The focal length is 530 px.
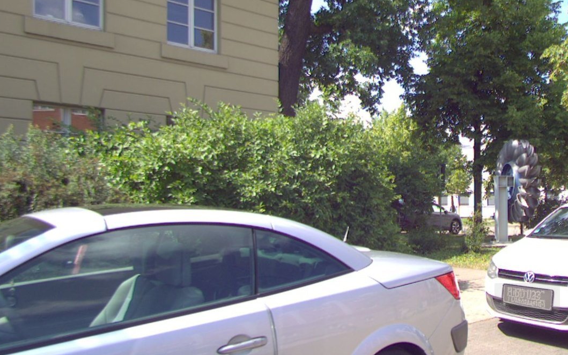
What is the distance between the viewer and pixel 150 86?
12.4 m

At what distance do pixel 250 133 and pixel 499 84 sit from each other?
1515 centimetres

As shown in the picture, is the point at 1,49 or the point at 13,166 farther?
the point at 1,49

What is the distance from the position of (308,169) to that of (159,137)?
214 cm

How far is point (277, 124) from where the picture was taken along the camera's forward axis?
825 centimetres

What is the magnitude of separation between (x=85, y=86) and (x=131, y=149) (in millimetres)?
3134

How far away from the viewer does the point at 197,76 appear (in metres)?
13.0

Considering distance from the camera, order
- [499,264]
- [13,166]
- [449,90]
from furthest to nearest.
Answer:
[449,90]
[13,166]
[499,264]

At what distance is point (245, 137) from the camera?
26.5ft

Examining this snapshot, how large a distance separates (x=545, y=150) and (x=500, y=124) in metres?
2.04

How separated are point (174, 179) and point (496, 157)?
46.4 feet

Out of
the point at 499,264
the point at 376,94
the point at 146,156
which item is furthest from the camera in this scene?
the point at 376,94

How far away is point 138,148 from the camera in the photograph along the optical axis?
799 cm

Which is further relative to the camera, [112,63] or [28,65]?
[112,63]

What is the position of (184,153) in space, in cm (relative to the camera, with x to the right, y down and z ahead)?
(-132, -32, 756)

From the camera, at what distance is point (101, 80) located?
11.9 meters

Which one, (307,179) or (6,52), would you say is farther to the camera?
(6,52)

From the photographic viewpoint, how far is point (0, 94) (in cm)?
1091

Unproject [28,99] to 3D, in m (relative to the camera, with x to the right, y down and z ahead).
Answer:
(-4.81, -1.42, 11.14)

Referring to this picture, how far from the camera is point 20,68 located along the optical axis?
11095 mm

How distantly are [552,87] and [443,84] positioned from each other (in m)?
4.06

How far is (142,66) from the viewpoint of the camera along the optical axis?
40.5 feet

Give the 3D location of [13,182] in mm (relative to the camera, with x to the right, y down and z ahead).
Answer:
(-2764, 52, 6039)
